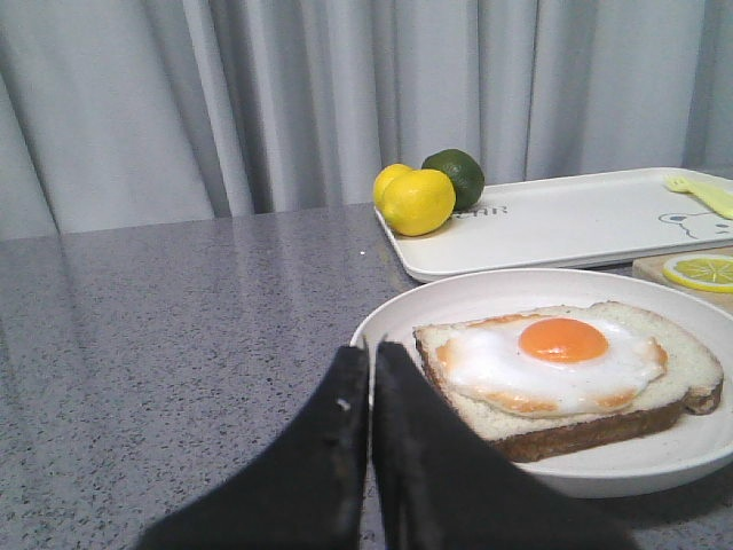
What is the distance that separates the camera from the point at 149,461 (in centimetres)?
26.6

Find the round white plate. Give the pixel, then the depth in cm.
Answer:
[401,315], 34.5 cm

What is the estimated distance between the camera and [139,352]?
377 millimetres

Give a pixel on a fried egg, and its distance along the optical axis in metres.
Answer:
(556, 354), 0.271 metres

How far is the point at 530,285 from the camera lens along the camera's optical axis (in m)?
0.372

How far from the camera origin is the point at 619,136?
2.539 feet

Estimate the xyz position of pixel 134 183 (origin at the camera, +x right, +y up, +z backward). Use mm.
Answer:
(-283, 80, -686)

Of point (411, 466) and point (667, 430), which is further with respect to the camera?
point (667, 430)

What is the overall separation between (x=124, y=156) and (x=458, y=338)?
1.748 ft

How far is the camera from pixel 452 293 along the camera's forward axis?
36.8cm

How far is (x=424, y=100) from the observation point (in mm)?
706

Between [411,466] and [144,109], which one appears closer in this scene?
[411,466]

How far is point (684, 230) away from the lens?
0.500m

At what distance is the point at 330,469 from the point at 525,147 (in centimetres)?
71.8

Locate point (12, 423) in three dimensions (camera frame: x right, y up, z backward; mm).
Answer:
(-194, -95, -309)

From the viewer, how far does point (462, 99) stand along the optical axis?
27.43 inches

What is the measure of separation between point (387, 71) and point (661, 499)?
0.601m

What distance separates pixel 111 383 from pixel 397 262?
0.248m
